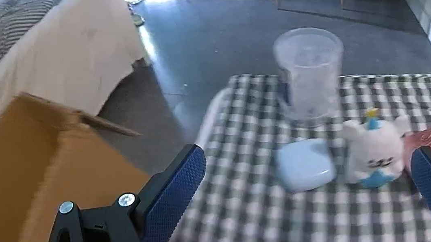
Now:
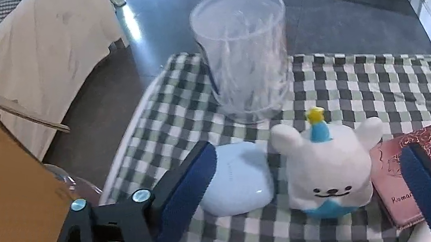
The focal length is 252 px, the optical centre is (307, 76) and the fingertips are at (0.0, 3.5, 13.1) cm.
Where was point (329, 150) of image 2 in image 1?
[380, 134]
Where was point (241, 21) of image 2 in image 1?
[309, 54]
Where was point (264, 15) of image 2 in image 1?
[325, 49]
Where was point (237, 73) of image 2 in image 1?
[302, 91]
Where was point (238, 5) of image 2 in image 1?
[304, 41]
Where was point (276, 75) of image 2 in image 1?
[332, 92]
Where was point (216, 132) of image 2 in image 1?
[285, 134]
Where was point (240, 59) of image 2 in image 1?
[306, 81]
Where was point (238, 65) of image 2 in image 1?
[303, 85]
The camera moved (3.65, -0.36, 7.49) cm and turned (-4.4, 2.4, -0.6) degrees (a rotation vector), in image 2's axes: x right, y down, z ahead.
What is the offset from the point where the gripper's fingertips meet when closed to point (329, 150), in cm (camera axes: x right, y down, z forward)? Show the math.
Match in image 1: (380, 134)
Lens distortion: too large to triangulate
Depth by eye ≈ 11.1 cm
Right of the camera = (x − centre x) × depth / focal length = (329 − 307) × 11.1 / 252 = 1.0 cm
Down from the camera = (y − centre y) × depth / focal length = (150 − 76) × 11.1 / 252 = 3.3 cm
Offset = (right, down, depth) − fingertips = (1.0, 3.3, 11.1) − (0.0, 3.5, 13.1) = (1.0, -0.2, -2.0) cm
Between the fingers? yes
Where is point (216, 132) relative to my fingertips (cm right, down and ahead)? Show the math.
Match in image 1: (285, 134)
Lens distortion: too large to triangulate
Depth by eye ≈ 18.4 cm
Right of the camera ≈ -7.1 cm
Down from the camera ≈ 4.4 cm
Offset = (right, down, depth) − fingertips = (-7.1, 4.4, 18.4) − (0.0, 3.5, 13.1) = (-7.1, 0.9, 5.3) cm
Between the fingers? no
